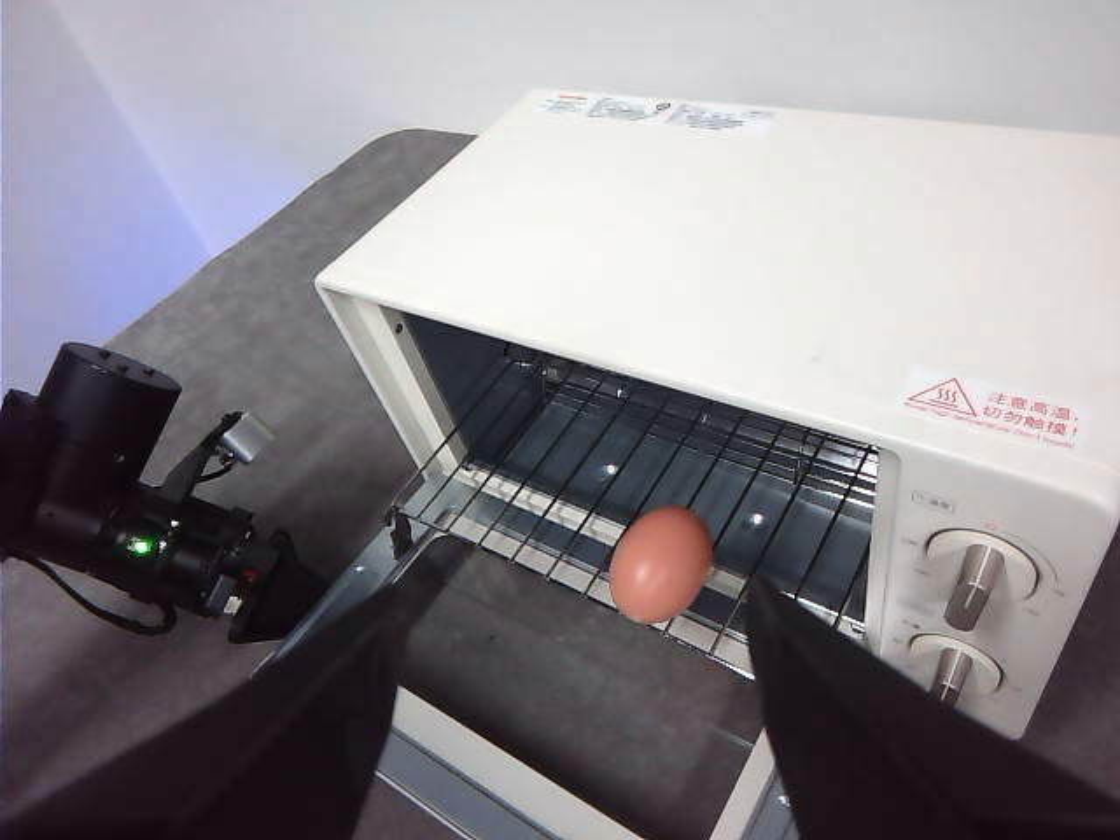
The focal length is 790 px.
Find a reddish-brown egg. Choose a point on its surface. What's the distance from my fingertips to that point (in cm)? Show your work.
Where the fingertips would meet: pixel (580, 606), depth ≈ 12.3 cm
Reddish-brown egg: pixel (662, 564), depth ≈ 37.5 cm
Forward = object depth − fingertip depth = 37.5 − 12.3 = 25.2 cm
Right of the fingertips ≈ 4.1 cm
Down from the fingertips ≈ 4.0 cm
Distance = √(forward² + right² + down²) = √(25.2² + 4.1² + 4.0²) = 25.8 cm
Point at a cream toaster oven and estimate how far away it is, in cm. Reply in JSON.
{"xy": [735, 228], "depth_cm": 35.9}
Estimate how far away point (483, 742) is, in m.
0.425
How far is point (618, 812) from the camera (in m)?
0.390
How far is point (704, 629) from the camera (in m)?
0.445
